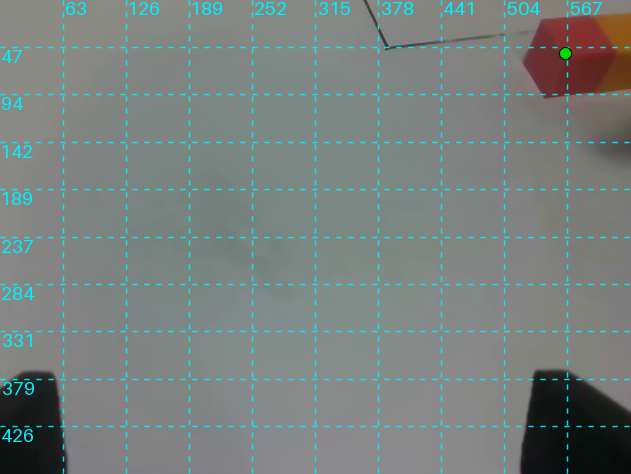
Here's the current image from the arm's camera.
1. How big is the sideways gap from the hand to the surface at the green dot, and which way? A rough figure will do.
right by 7in
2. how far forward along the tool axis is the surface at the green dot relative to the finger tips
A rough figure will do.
13in
